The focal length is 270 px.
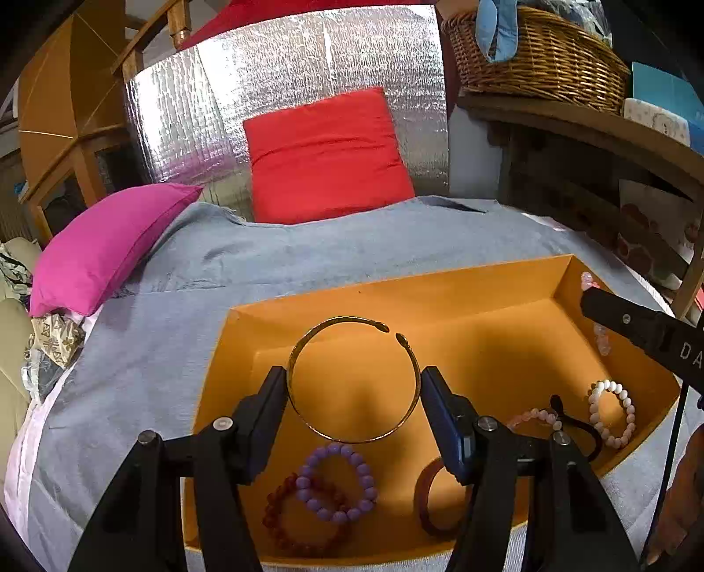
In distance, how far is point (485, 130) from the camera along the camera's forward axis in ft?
2.316

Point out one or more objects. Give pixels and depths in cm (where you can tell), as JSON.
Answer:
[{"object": "pink bead bracelet", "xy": [535, 416]}, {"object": "silver foil panel", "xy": [282, 84], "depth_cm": 56.9}, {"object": "orange box", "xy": [440, 282], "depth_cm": 23.0}, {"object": "wicker basket", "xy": [537, 57]}, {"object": "brown bangle", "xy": [425, 497]}, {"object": "white bead bracelet", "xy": [612, 414]}]

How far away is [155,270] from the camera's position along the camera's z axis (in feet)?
1.271

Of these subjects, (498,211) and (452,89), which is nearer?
(498,211)

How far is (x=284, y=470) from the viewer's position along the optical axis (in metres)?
0.169

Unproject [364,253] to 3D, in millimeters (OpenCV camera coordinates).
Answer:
(18, -72, 391)

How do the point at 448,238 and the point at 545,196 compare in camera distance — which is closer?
the point at 448,238

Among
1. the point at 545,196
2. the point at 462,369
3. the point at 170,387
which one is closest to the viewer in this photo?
the point at 462,369

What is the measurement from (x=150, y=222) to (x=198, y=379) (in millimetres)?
322

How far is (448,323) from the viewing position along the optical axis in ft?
0.848

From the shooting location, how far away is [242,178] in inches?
29.58

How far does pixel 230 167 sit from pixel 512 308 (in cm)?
84.2

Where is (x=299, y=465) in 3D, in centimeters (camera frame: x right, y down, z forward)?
(-3.9, 12.1, 17.1)

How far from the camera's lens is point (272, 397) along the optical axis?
94 millimetres

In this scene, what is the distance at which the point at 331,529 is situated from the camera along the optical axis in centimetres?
13.0

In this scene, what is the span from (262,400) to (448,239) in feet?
1.227

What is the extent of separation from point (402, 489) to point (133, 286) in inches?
20.09

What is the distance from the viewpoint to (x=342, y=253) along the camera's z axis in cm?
39.8
